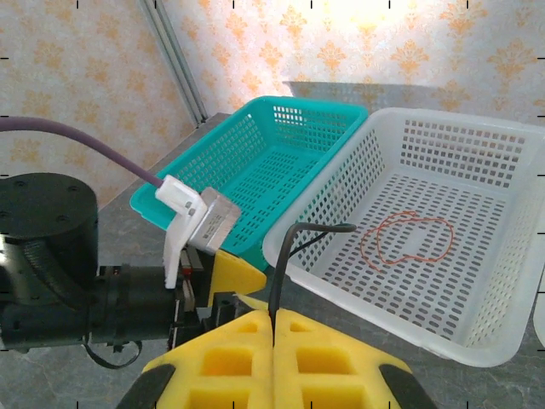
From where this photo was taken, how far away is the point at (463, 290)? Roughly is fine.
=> Approximately 40 centimetres.
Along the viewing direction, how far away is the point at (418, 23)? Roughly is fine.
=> 50 centimetres.
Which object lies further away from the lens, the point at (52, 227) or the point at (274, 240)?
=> The point at (274, 240) is further away.
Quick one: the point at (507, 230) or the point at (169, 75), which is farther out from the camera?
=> The point at (169, 75) is further away.
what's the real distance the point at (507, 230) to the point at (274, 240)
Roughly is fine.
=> Roughly 31 centimetres in a straight line.
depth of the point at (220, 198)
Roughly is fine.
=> Approximately 25 centimetres.
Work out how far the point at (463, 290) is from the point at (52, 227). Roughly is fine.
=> Around 43 centimetres, point to point.
